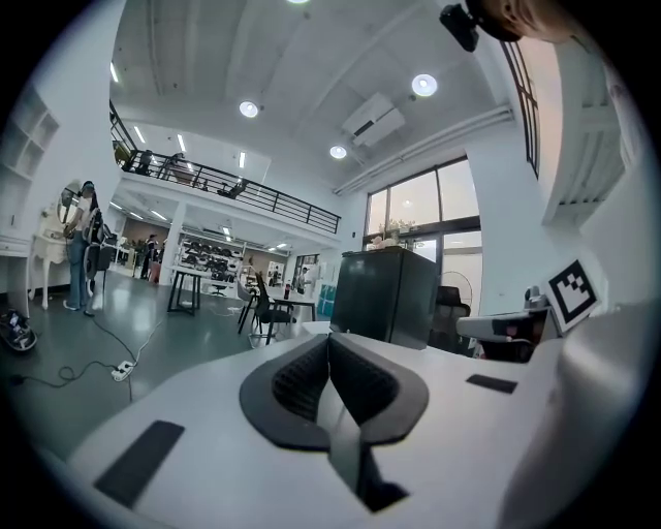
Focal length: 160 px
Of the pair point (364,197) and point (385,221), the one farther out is point (364,197).
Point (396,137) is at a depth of 4.07 metres.
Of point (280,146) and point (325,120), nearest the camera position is point (325,120).
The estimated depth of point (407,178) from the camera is 4.30 metres.
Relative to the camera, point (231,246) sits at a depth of 4.94 metres.
